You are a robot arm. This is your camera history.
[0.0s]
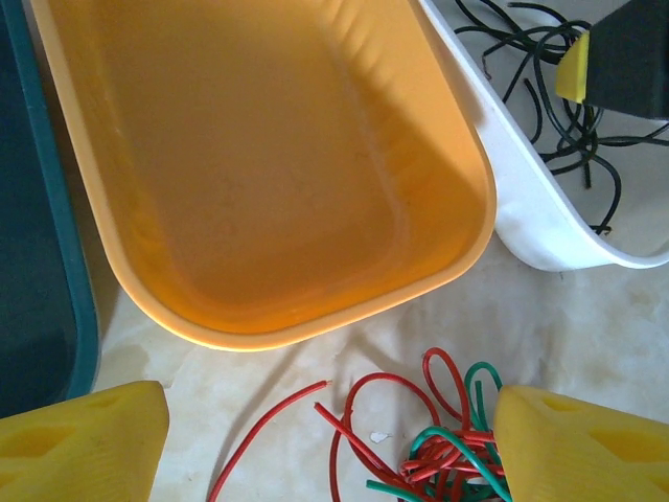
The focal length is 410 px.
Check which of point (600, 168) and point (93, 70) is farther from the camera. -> point (600, 168)
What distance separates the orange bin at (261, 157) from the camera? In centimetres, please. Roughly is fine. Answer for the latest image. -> 23 cm
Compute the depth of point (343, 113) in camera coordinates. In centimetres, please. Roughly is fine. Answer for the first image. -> 25 cm
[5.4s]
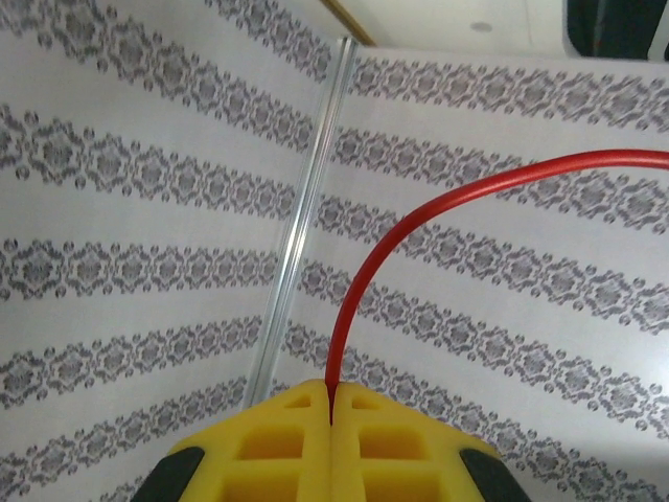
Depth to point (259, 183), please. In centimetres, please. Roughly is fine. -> 73 cm
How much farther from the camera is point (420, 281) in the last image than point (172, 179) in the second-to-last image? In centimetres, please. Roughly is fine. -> 52 cm
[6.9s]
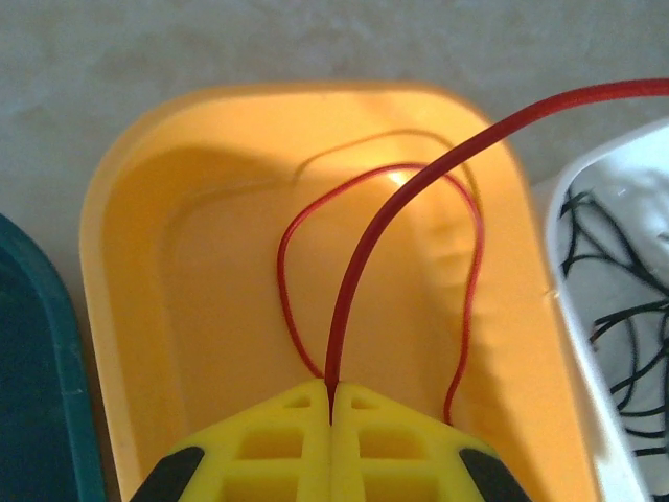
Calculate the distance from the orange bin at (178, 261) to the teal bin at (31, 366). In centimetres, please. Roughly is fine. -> 6 cm
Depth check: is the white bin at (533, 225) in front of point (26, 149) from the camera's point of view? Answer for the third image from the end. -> no
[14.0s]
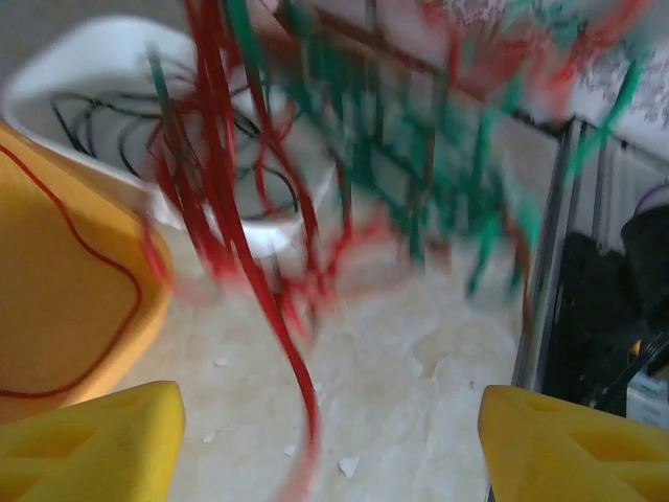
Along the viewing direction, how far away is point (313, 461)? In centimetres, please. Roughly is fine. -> 28 cm
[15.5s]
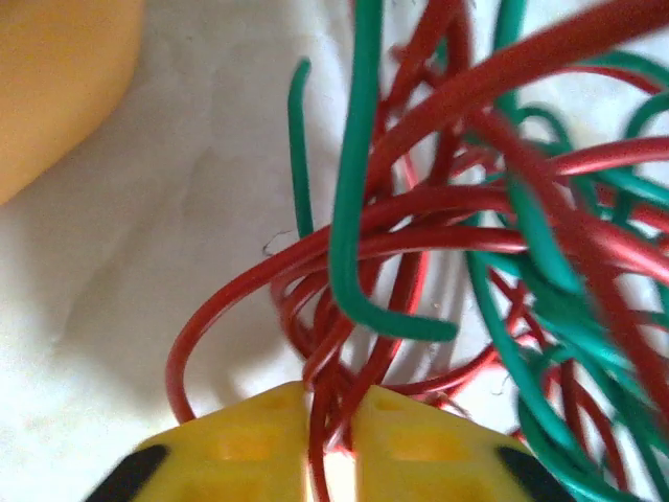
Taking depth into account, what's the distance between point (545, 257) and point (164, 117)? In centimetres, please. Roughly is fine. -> 9 cm
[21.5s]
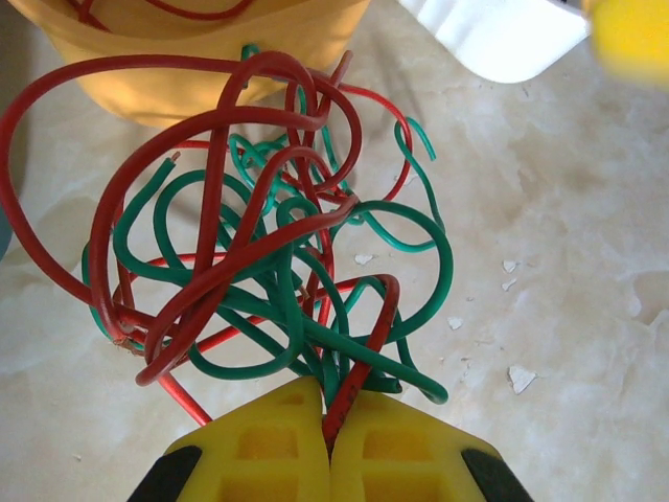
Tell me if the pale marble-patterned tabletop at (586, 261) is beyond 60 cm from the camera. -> no
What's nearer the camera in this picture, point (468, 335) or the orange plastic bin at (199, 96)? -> the orange plastic bin at (199, 96)
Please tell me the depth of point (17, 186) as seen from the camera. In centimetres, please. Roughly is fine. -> 17 cm
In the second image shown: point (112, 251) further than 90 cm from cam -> no
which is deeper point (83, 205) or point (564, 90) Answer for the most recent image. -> point (564, 90)
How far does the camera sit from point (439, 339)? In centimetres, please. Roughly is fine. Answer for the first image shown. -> 23 cm
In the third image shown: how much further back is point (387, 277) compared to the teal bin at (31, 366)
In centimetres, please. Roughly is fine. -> 6 cm
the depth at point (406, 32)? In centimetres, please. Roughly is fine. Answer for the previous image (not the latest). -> 13 cm
